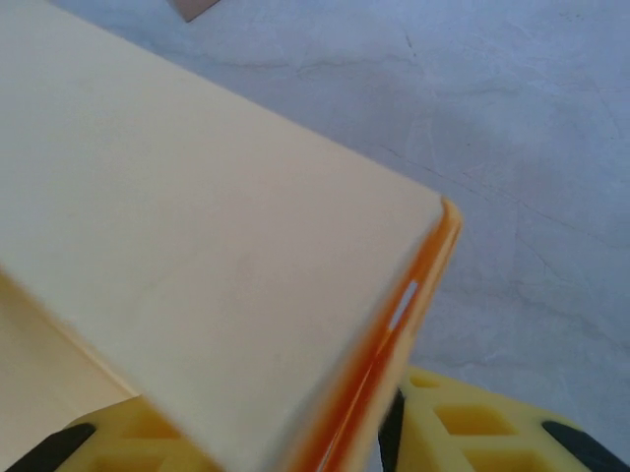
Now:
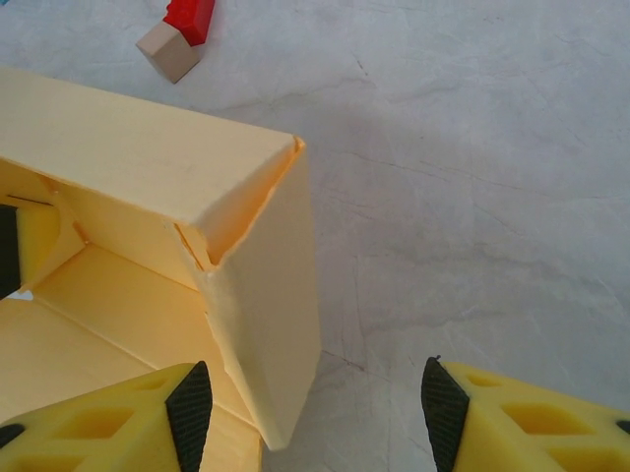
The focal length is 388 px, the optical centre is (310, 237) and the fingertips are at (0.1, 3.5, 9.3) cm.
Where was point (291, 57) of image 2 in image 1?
[329, 17]
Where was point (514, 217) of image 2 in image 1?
[559, 259]
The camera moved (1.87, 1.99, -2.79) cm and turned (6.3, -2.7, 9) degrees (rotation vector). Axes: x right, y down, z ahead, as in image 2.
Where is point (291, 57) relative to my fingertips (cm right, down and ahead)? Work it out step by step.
Same point in image 1: (329, 17)
Lens distortion: small
Without the rotation = (329, 17) rotated by (-6.3, 2.7, -9) degrees = (316, 68)
Shift in x = 316 - 291 = 25 px
Pixels from centre = 316 - 310 = 6 px
Depth = (focal length * move right - pixels from centre * move ahead) / shift = (388 * 1.87 - 6 * (-2.79)) / 25 = (725.56 - (-16.74)) / 25 = 742.3 / 25 = 29.7 cm
Right of the camera = (x - centre x) * depth / focal length = (291 - 310) * 29.7 / 388 = -1.5 cm
Down from the camera = (y - centre y) * depth / focal length = (57 - 237) * 29.7 / 388 = -13.8 cm
From the fingertips = (right, down, depth) - fingertips = (-1.5, -13.8, 29.7) - (0.1, 3.5, 9.3) = (-1.6, -17.3, 20.4) cm
Between the fingers? no
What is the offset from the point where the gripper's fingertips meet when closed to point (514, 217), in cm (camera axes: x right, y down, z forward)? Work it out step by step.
Same point in image 1: (559, 259)
Lens distortion: small
Without the rotation = (559, 259) rotated by (-6.3, 2.7, -9) degrees = (591, 261)
Shift in x = 591 - 514 = 77 px
Pixels from centre = 591 - 310 = 281 px
Depth = (focal length * move right - pixels from centre * move ahead) / shift = (388 * 1.87 - 281 * (-2.79)) / 77 = (725.56 - (-783.99)) / 77 = 1509.55 / 77 = 19.6 cm
Right of the camera = (x - centre x) * depth / focal length = (514 - 310) * 19.6 / 388 = 10.3 cm
Down from the camera = (y - centre y) * depth / focal length = (217 - 237) * 19.6 / 388 = -1.0 cm
From the fingertips = (right, down, depth) - fingertips = (10.3, -1.0, 19.6) - (0.1, 3.5, 9.3) = (10.2, -4.5, 10.3) cm
Between the fingers? no
